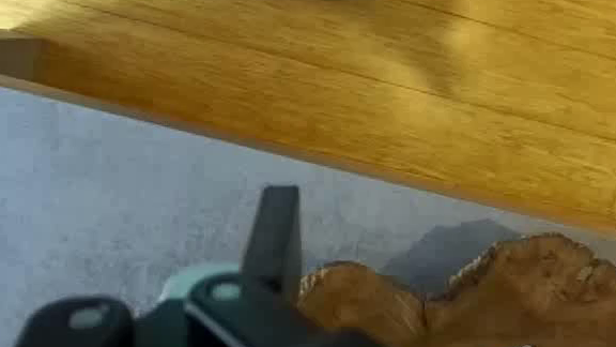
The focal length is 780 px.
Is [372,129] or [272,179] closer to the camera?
[272,179]

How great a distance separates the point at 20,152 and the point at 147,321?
1.322 feet

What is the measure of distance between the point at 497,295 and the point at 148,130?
25.4 centimetres

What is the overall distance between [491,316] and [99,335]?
45.3 cm

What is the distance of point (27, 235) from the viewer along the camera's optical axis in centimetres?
49.8

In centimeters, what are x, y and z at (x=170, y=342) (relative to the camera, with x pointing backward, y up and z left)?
(-11.6, -2.4, 2.0)

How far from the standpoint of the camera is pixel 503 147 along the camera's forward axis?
1.440 meters

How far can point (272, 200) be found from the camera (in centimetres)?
15.1

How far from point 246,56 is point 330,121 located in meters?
0.188

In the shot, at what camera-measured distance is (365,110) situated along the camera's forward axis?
4.596 ft

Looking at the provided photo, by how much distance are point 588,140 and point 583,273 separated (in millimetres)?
1015

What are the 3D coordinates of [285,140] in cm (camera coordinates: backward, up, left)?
(-140.0, 5.9, 4.0)

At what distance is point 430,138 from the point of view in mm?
1423

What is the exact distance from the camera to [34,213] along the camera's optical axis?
0.498 metres

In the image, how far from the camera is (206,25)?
1347mm

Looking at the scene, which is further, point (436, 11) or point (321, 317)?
point (436, 11)

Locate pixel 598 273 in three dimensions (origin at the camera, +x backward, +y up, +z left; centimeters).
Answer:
(-51.1, -6.6, -19.2)

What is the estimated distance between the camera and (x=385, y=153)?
1420 millimetres

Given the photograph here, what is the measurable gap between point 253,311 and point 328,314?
39.1 cm

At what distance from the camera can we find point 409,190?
1.773 ft
